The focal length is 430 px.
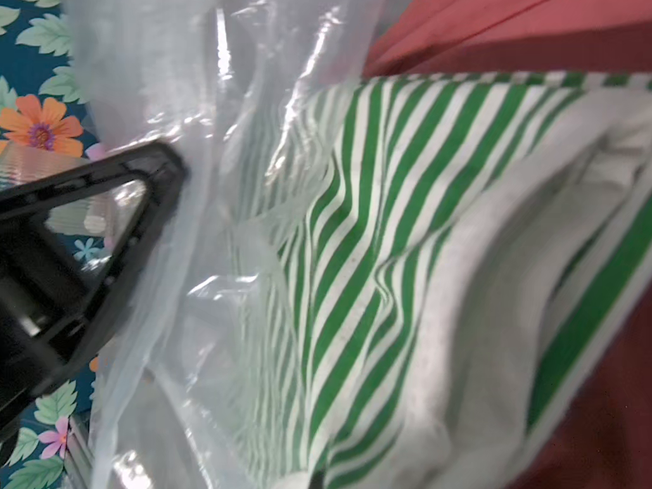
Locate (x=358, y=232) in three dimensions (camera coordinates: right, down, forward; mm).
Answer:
(10, -3, 130)

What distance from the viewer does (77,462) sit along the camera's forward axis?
589 millimetres

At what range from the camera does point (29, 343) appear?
0.14 meters

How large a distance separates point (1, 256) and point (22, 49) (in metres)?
0.52

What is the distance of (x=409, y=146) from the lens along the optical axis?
0.11 meters

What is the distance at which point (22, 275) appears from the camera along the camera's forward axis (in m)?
0.15

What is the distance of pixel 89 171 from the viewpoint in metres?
0.15

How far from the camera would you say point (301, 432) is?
132 mm

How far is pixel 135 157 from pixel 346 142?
75 mm

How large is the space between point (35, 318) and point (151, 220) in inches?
1.93

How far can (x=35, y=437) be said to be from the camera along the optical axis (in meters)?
0.60

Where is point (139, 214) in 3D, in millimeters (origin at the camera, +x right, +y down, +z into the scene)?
(-66, -10, 152)

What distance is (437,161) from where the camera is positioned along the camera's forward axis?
0.346 ft

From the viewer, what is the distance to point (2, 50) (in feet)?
1.70

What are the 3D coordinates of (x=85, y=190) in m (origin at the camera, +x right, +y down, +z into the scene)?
(-0.084, -0.018, 0.151)
